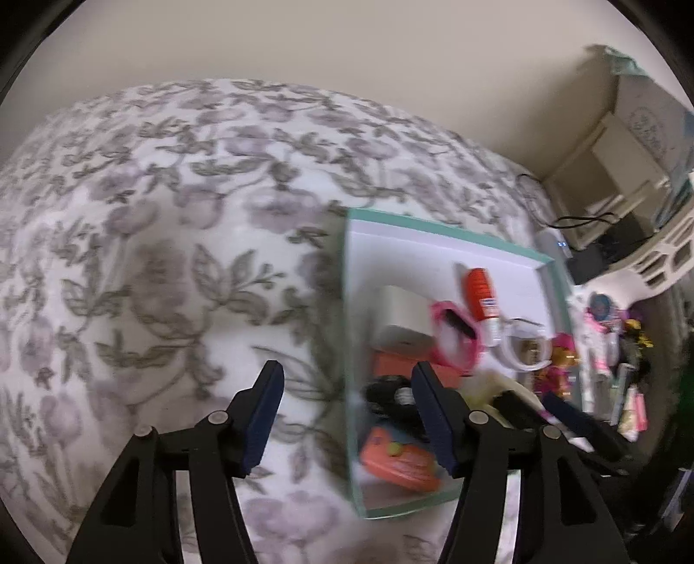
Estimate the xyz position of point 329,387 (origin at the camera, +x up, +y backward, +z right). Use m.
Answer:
(-0.063, -0.181, -0.012)

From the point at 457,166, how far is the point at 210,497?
0.430m

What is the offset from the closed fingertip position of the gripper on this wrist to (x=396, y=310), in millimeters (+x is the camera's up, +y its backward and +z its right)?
(27, -46, 34)

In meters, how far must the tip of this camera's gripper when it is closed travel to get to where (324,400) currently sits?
0.060

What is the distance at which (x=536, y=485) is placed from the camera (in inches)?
1.88

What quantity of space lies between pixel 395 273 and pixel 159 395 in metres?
0.212

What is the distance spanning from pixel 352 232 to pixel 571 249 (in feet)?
1.488

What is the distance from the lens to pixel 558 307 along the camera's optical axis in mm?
267

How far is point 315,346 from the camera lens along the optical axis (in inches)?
7.46

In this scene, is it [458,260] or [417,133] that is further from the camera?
[417,133]

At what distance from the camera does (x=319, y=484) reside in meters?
0.151

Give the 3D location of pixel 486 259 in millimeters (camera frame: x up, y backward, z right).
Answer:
(44, -270, 159)

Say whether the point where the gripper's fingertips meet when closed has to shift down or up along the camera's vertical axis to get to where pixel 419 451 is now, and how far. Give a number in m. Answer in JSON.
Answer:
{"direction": "down", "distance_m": 0.069}

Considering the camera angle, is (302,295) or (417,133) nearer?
(302,295)

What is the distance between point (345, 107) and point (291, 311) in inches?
12.96

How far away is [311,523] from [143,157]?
0.391 metres

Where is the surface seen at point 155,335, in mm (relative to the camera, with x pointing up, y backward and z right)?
(-27, -158, -140)

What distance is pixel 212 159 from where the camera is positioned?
0.228 m

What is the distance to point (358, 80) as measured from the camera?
13.32 inches

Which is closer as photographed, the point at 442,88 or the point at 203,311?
the point at 203,311

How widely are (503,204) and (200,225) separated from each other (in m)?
0.398

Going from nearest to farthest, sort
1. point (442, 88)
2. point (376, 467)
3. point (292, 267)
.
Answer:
point (376, 467)
point (292, 267)
point (442, 88)

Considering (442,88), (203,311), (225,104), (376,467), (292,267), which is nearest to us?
(376,467)

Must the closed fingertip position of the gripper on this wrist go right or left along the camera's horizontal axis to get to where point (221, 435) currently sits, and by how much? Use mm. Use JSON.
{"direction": "left", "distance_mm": 38}

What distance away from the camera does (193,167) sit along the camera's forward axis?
219 mm

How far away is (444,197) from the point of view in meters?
0.294

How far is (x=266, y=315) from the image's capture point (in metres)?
0.189
